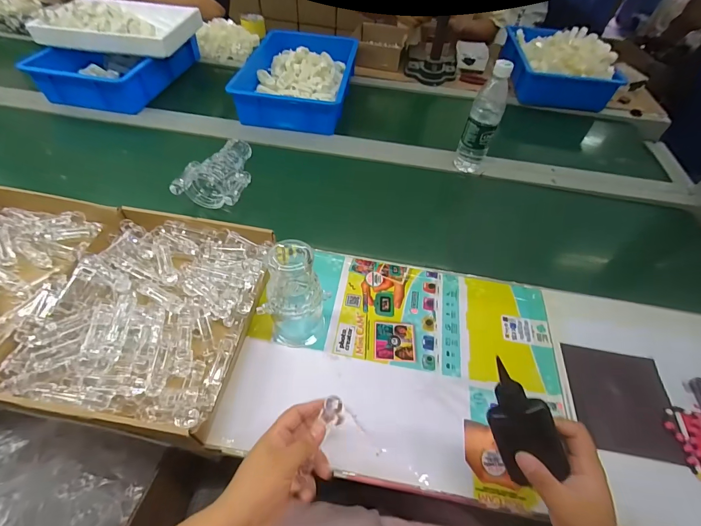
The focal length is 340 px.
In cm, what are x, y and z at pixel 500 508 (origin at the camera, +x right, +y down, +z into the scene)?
(17.6, 28.7, 39.9)

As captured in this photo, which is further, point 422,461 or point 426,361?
point 426,361

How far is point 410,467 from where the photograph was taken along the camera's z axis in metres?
0.418

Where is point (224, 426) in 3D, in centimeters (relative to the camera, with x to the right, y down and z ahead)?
(-16.4, 21.4, 44.4)

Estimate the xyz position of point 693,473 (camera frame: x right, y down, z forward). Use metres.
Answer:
(0.434, 0.266, 0.430)

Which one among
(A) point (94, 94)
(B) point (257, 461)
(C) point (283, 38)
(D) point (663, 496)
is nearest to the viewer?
(B) point (257, 461)

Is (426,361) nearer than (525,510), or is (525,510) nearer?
(525,510)

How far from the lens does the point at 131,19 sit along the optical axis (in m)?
0.871

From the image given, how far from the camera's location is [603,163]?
3.291 feet

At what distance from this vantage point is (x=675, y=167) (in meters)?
0.939

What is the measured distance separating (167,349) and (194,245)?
179 millimetres

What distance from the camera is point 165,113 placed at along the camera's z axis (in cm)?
86.2

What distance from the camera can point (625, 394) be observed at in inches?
19.25

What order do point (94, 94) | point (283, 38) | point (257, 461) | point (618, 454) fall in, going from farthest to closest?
point (283, 38), point (94, 94), point (618, 454), point (257, 461)

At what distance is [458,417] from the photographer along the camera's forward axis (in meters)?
0.453

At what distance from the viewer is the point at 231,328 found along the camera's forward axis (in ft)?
1.655

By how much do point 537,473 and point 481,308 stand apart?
275 millimetres

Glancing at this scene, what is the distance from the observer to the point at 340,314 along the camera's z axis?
0.539 metres

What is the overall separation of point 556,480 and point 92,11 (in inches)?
53.88

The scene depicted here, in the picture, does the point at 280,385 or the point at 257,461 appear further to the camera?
the point at 280,385

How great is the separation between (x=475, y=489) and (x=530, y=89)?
1.052m

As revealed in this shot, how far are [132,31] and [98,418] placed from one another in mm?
920

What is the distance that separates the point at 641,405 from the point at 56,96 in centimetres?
134.3
